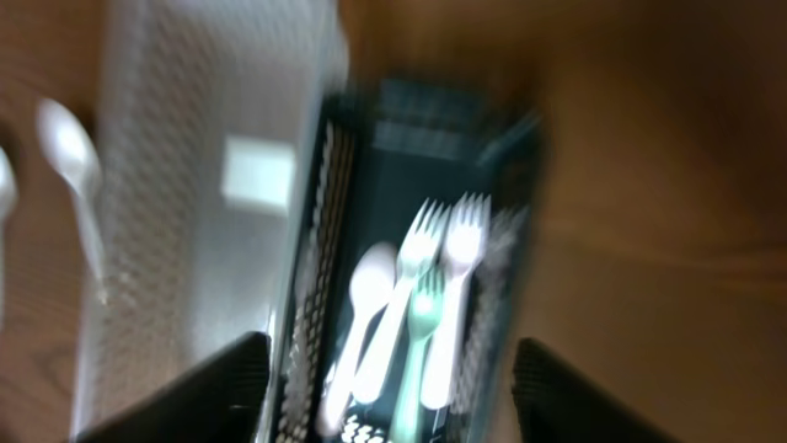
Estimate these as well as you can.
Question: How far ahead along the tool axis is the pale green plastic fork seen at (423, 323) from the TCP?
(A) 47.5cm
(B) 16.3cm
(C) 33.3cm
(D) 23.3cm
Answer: B

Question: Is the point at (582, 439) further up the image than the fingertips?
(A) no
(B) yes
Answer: A

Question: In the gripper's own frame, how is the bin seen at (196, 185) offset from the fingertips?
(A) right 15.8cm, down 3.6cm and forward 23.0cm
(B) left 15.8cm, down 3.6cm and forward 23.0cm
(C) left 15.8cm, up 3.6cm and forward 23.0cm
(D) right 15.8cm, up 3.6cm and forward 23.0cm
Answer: B

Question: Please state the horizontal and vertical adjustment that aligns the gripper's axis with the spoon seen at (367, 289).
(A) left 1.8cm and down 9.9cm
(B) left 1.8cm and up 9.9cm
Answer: A

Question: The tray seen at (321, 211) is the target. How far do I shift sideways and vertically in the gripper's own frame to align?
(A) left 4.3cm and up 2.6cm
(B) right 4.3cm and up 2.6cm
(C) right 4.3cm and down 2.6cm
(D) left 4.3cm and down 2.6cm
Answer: D

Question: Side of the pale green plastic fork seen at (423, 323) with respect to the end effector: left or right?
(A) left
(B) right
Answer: B

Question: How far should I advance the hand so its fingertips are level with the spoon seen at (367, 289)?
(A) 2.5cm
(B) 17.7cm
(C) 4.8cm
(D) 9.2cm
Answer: B

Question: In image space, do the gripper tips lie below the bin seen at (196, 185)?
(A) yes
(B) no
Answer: A

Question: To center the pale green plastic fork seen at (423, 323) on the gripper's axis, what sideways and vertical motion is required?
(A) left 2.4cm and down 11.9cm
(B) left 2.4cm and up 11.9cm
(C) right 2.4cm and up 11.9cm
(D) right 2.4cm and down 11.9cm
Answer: D

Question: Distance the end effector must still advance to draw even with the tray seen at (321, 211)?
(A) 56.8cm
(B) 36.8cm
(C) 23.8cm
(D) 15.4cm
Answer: D

